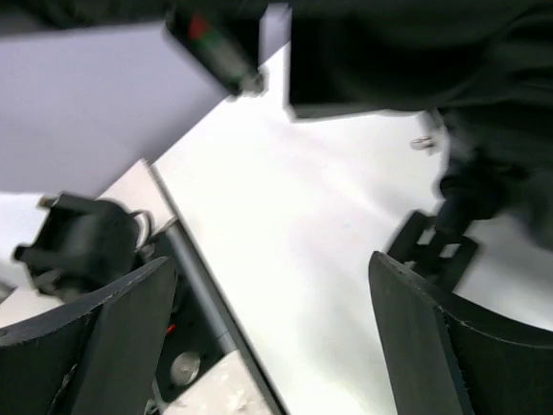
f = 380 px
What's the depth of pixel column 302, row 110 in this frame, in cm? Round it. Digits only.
14
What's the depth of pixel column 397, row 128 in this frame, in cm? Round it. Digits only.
37
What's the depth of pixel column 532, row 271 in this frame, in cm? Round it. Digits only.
24
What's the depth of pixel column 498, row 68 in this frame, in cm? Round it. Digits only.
13
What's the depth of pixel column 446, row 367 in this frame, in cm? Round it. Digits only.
8
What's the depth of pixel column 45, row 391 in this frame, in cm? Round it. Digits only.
7
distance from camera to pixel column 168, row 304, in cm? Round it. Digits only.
14
